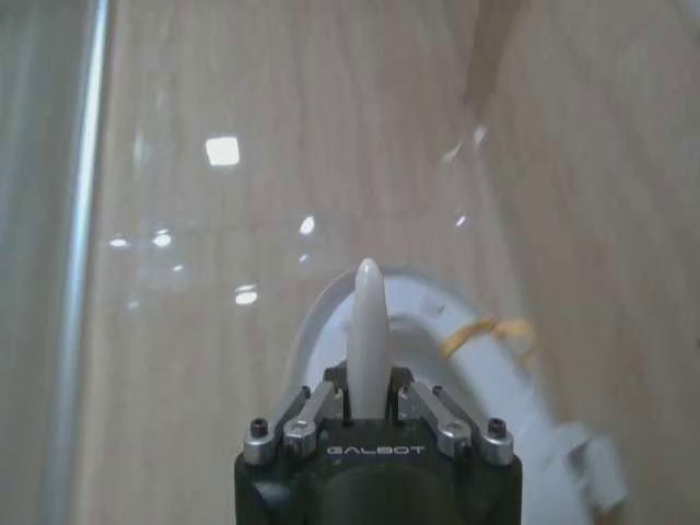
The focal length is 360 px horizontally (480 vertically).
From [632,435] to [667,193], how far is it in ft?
1.172

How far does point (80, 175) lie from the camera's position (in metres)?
0.829

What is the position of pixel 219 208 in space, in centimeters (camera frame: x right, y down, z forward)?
(-33.9, -12.3, 90.2)

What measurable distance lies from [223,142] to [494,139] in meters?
0.789

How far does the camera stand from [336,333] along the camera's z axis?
533mm

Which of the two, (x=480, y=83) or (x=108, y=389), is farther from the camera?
(x=480, y=83)

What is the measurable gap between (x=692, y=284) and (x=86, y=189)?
1.224 m

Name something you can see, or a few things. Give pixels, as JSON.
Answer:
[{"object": "toilet brush", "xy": [368, 329]}]

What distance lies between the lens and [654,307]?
63.7cm

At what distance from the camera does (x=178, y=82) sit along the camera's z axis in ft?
3.320

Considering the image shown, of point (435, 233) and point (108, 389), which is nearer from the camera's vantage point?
point (108, 389)

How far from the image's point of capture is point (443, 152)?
3.587 feet

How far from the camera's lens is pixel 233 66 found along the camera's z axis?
1068 mm

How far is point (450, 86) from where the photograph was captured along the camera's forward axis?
120.1 centimetres

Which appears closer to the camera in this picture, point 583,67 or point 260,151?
point 583,67

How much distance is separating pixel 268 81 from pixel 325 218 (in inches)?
15.60

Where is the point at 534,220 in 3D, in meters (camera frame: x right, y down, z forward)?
(0.478, -0.103, 0.918)

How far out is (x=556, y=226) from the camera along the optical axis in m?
0.849
